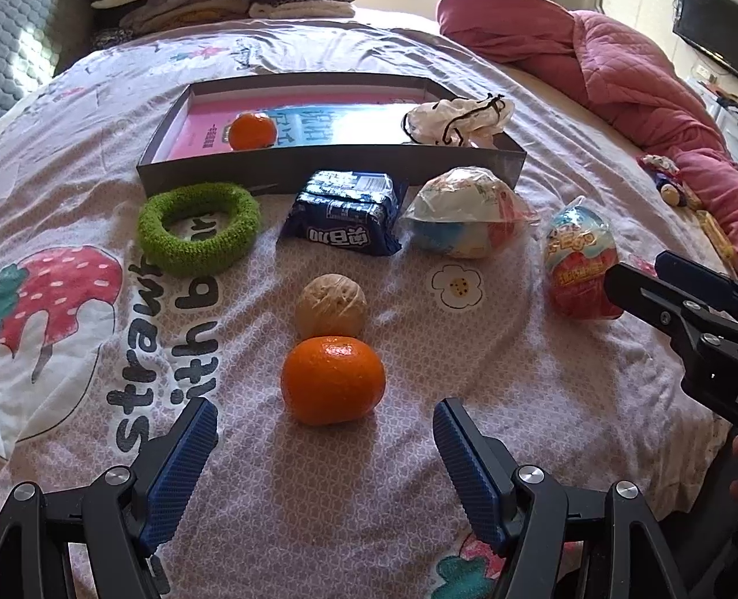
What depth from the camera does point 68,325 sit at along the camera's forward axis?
138 mm

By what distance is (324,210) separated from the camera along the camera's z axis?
183 millimetres

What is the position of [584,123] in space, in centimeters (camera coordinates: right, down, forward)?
(43.3, -34.2, 54.5)

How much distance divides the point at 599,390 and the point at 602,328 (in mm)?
49

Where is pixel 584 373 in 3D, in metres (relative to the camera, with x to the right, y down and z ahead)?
(0.121, 0.039, 0.169)

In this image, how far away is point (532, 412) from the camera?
0.150 m

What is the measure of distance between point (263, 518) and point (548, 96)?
850mm

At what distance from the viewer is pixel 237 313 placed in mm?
163

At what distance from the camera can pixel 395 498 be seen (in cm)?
12.1

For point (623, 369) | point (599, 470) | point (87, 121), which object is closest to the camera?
point (599, 470)

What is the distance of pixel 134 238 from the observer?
0.608ft

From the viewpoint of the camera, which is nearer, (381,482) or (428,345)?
(381,482)

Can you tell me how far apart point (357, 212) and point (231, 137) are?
0.138 m

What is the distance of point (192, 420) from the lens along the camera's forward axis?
92 mm

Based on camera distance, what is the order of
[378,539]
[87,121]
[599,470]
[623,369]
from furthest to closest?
[87,121] → [623,369] → [599,470] → [378,539]

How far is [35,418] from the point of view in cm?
10.2

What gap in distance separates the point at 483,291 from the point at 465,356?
0.151 ft

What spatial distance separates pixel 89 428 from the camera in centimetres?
11.1

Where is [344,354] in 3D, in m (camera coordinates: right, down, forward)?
(-0.009, 0.020, 0.132)

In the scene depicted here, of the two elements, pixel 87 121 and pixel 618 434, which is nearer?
pixel 618 434

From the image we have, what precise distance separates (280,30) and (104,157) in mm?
632

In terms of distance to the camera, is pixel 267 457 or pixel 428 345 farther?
pixel 428 345

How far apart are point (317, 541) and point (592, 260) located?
0.188 meters
